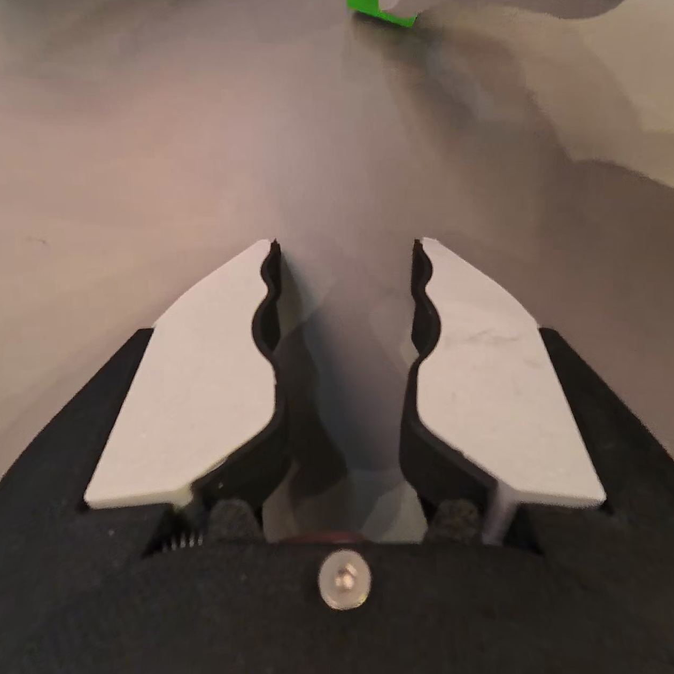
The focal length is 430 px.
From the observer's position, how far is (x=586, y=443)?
7.0cm

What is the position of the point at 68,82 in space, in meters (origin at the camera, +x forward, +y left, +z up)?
(0.148, 0.098, 0.095)

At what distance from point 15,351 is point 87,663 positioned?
0.13m

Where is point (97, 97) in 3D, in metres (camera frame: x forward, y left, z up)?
(0.148, 0.086, 0.088)

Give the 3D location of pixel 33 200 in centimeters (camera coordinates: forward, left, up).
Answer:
(14.8, 10.5, 5.0)

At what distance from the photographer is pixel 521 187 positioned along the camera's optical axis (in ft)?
0.47

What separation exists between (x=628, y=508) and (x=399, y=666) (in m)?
0.04

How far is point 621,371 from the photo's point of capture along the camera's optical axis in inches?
5.51

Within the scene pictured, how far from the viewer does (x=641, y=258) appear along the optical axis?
140mm

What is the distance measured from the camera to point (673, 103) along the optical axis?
14.1 cm

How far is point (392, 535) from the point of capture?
0.14 m

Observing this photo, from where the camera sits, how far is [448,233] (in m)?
0.14

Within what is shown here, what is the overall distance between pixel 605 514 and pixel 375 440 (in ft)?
0.28

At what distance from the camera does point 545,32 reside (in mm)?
142

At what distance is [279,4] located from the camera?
146 mm
